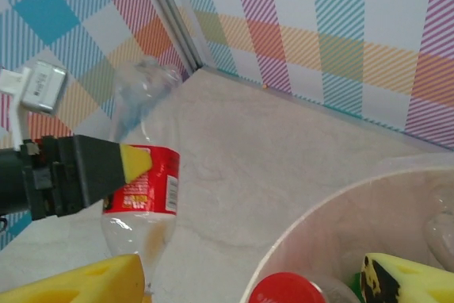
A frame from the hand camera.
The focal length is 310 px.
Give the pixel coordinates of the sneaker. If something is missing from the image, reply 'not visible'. not visible
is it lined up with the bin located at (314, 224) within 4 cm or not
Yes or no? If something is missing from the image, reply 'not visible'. no
